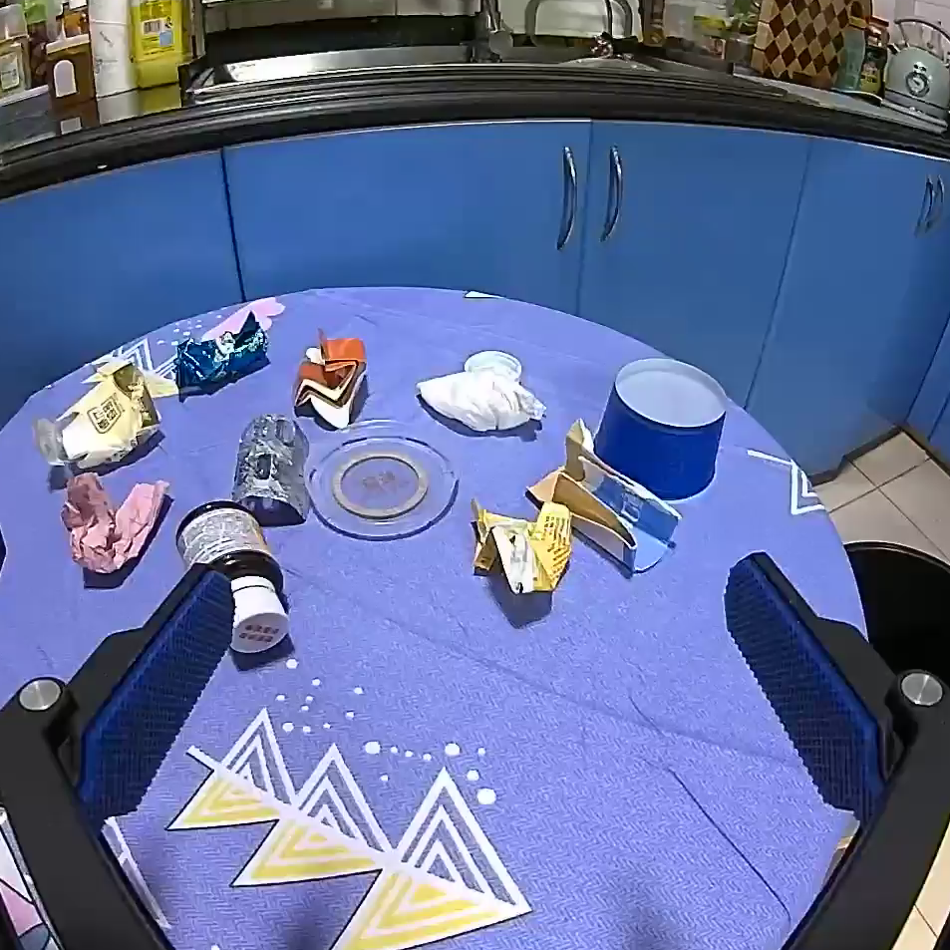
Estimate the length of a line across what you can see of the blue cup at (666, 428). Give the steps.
Actual span ≈ 7.1 cm
Edges: (605, 407), (719, 446)
Span in the image = sqrt((719 - 605)^2 + (446 - 407)^2) = 120 px
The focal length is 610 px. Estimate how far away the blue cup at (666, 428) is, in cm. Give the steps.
Distance from the camera = focal length * actual span / span in the image = 610 * 7.1 / 120 = 36.1 cm
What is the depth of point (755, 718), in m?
0.228
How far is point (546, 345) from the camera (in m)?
0.487
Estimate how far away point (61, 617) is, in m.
0.250
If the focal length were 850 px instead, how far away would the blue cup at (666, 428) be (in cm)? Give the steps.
Distance from the camera = focal length * actual span / span in the image = 850 * 7.1 / 120 = 50.3 cm
